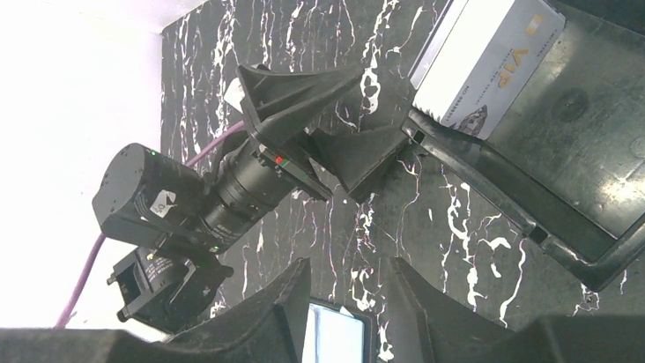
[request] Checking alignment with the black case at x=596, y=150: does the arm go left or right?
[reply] Pretty sure it's right.
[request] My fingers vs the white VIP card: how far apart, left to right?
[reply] Estimate: 3 in right.
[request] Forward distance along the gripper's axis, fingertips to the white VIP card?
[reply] Approx. 5 in.
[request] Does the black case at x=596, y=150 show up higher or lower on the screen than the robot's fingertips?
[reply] The black case at x=596, y=150 is higher in the photo.
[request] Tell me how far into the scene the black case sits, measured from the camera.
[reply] I'd estimate 9 in.
